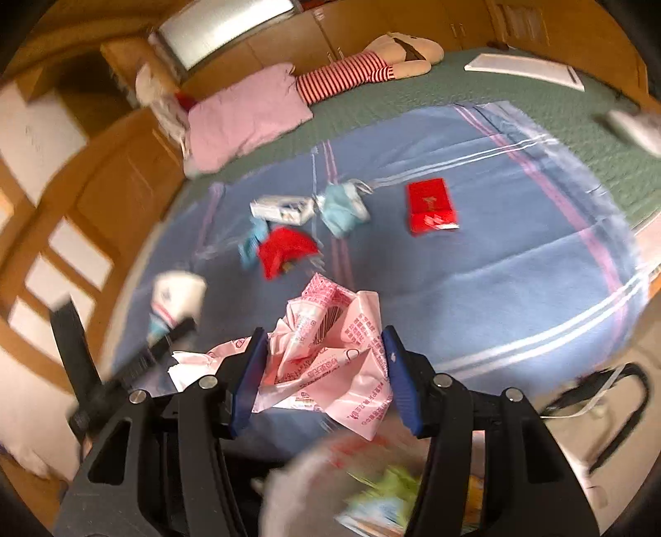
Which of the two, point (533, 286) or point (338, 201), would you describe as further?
point (338, 201)

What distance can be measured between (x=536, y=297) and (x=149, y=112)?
1.42 meters

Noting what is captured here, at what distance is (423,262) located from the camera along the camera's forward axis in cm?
28.7

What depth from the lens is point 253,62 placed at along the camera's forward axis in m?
1.01

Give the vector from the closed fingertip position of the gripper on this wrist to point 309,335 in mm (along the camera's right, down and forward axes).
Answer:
(-9, -6, -15)

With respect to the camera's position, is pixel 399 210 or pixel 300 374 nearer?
pixel 300 374

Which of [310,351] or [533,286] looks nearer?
[310,351]

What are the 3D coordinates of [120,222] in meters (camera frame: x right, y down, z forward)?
(-0.689, -0.152, 0.631)

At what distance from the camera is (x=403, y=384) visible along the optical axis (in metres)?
0.08

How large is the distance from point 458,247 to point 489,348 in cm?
12.7

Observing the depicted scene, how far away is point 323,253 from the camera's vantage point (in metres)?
0.36

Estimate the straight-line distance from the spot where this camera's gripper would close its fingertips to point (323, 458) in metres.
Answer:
0.13

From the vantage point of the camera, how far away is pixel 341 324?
12.1 cm

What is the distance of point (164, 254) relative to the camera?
0.63 meters

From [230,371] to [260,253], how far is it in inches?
12.31

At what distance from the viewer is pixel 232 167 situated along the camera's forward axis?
0.81m

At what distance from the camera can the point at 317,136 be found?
658 mm

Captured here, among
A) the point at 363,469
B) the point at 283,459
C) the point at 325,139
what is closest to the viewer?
the point at 363,469

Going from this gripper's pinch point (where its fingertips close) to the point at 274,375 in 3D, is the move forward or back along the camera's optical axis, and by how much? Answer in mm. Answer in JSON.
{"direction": "back", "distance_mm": 23}

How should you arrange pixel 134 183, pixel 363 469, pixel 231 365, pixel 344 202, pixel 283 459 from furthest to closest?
pixel 134 183
pixel 344 202
pixel 283 459
pixel 363 469
pixel 231 365

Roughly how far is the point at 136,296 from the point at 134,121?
30.21 inches

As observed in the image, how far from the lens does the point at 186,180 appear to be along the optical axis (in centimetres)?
100.5

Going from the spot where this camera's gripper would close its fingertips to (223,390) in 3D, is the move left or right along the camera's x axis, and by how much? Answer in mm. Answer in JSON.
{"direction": "left", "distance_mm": 34}

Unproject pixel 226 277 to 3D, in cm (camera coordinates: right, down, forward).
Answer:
(-18.0, 1.6, 43.1)

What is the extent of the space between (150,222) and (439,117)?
97.5cm

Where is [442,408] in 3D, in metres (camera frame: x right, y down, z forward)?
(0.035, 0.042, 0.063)

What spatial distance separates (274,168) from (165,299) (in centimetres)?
49.6
